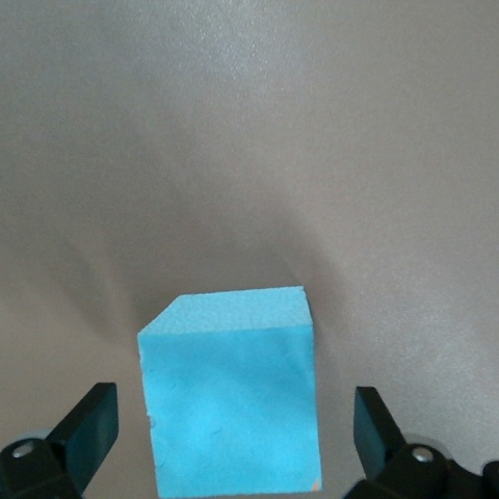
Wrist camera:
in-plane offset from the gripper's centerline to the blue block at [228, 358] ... 0.001 m left / 0.030 m up.
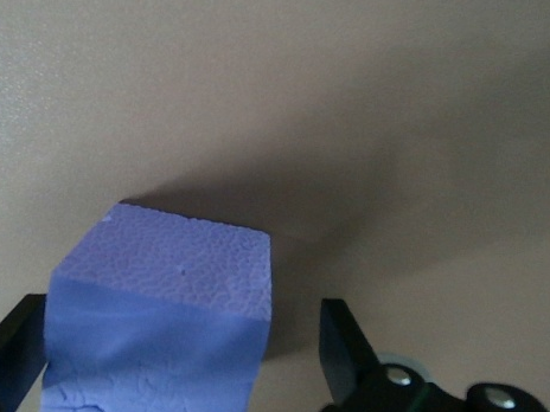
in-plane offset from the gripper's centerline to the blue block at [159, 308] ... 0.004 m left / 0.024 m up.
